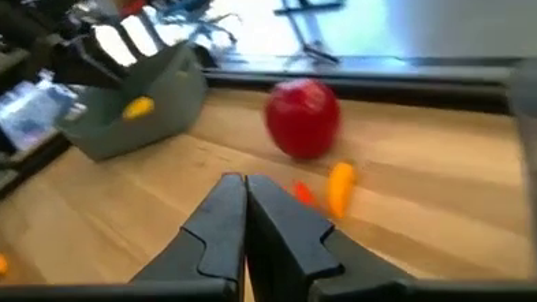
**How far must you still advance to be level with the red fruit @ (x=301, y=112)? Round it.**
0.25 meters

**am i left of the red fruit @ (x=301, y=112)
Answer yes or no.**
yes

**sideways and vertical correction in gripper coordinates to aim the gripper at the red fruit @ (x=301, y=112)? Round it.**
right by 0.07 meters / down by 0.07 meters

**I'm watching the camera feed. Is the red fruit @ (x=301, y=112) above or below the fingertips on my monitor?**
above

